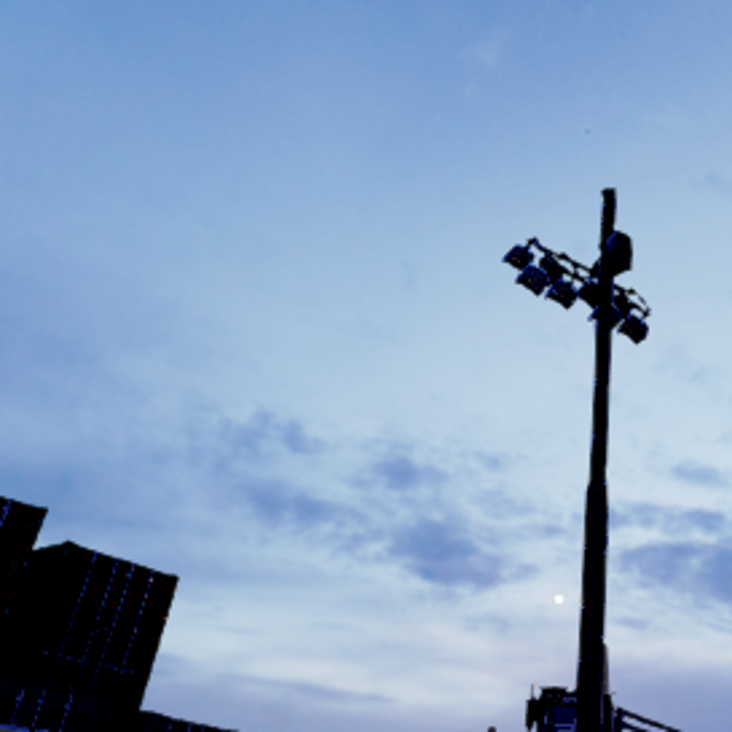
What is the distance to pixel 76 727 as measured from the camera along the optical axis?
15.3 metres

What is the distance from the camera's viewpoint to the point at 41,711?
48.9 ft

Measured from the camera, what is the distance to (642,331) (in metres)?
14.7

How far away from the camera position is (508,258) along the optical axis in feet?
48.3

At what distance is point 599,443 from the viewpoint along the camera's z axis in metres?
12.7
